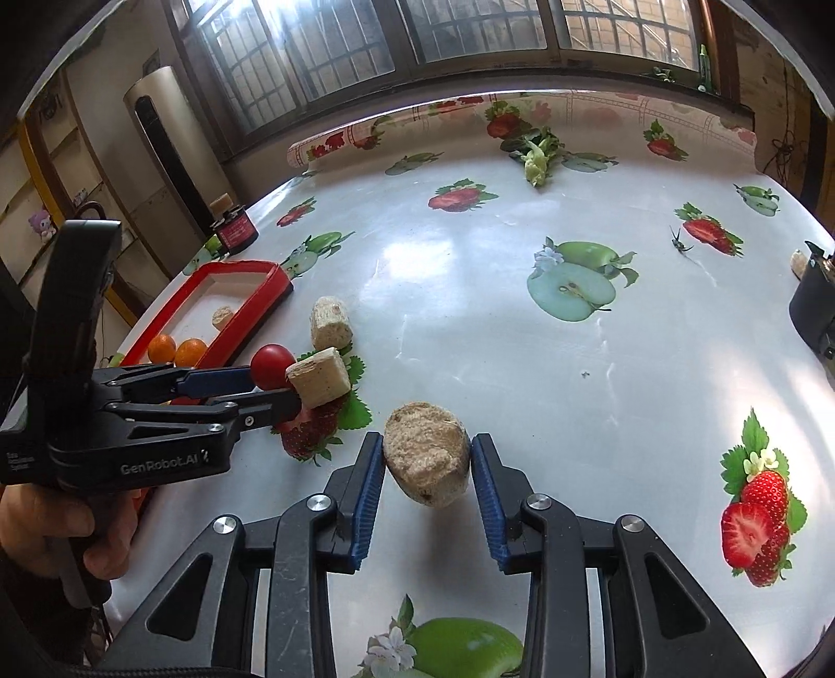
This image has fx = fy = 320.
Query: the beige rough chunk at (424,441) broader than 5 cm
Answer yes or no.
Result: No.
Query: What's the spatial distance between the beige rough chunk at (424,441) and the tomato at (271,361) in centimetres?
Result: 12.5 cm.
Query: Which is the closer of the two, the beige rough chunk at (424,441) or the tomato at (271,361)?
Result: The beige rough chunk.
